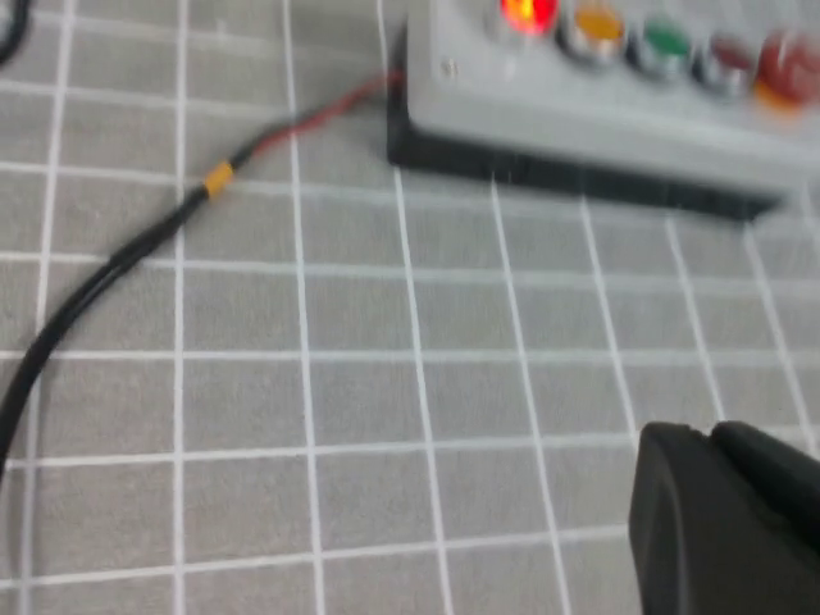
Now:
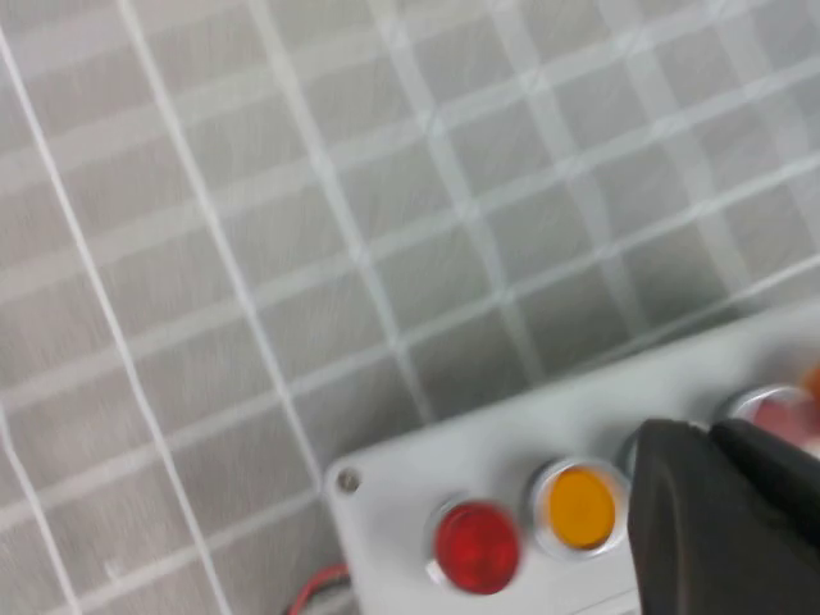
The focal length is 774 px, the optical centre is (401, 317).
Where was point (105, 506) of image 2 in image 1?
out of view
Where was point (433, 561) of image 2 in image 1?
[495, 14]
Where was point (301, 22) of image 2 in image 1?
out of view
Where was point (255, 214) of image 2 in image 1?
out of view
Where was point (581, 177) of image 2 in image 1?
out of view
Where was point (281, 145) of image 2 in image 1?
out of view
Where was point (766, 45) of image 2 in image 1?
out of view
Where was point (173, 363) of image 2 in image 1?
out of view
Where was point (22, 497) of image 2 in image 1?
out of view
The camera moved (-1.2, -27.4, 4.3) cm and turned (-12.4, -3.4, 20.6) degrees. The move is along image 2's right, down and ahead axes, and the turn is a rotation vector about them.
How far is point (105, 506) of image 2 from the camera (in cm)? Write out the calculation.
Same point in image 1: out of view, so can't triangulate
Estimated depth ≈ 30.4 cm
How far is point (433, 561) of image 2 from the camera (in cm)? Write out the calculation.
Same point in image 1: (495, 14)
Lens distortion: small
Without the rotation = (495, 14) rotated by (12.4, 3.4, -20.6) degrees = (395, -225)
Parallax in y = -225 − 561 = -786 px
Pixels from centre = -225 − 317 = -542 px
Depth = (focal length × move down − pixels from centre × move ahead) ÷ parallax = (774 × (-27.4) − (-542) × 4.3) ÷ (-786) = (-21207.6 − (-2330.6)) ÷ (-786) = -18877 ÷ (-786) = 24.0 cm
